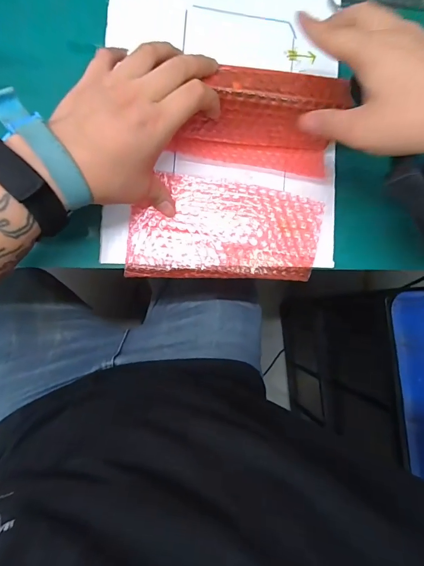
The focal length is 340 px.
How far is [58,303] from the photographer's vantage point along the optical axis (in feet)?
1.969

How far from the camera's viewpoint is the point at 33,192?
8.63 inches

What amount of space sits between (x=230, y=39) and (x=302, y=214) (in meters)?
0.209

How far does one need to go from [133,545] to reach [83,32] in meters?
0.439

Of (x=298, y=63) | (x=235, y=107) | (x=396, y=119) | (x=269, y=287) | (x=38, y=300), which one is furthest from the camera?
(x=269, y=287)

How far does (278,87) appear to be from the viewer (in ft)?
0.968

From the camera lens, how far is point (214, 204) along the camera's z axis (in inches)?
13.51

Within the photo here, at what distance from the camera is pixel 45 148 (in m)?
0.230

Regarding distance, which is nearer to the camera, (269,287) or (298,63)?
(298,63)

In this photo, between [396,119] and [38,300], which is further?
[38,300]

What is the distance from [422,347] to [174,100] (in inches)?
18.77

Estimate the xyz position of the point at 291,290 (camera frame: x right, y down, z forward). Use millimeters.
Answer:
(255, 26, 1077)

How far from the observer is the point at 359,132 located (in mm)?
246

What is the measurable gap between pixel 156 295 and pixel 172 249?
0.267 meters

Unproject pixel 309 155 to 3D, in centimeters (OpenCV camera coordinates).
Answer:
(10.3, -13.4, 35.4)

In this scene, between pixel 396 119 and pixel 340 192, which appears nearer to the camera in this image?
pixel 396 119

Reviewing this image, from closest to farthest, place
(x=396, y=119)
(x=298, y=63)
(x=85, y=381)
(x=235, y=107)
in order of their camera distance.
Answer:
(x=396, y=119), (x=235, y=107), (x=298, y=63), (x=85, y=381)

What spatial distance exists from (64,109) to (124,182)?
67 millimetres

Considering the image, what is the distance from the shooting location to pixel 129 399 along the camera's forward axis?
0.374 metres

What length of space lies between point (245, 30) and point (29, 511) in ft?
1.529

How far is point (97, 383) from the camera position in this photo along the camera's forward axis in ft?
1.408

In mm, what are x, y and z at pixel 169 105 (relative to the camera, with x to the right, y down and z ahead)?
(-33, -136, 258)

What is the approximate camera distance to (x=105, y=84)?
0.258 metres
